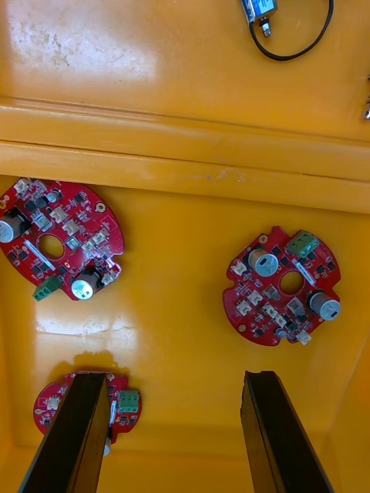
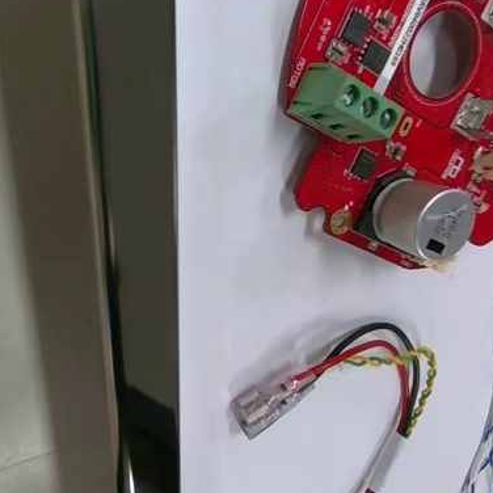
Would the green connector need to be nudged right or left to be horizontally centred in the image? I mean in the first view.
left

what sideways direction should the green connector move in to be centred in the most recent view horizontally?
left

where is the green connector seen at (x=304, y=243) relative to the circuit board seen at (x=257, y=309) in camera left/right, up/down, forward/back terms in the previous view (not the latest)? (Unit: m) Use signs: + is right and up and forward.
[0.027, 0.049, -0.019]

